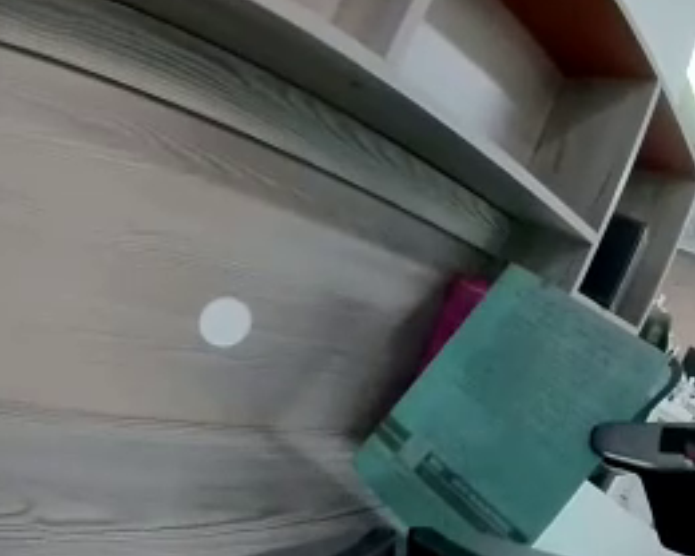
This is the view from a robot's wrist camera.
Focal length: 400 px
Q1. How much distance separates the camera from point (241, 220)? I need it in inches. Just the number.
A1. 14.1

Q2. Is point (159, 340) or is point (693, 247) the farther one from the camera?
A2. point (693, 247)

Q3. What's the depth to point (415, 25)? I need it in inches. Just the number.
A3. 9.2

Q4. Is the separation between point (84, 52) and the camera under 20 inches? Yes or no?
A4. yes

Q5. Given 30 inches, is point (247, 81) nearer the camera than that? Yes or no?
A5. yes

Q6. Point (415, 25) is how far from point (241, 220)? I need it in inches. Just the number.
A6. 8.3

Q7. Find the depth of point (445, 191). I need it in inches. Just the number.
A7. 16.8

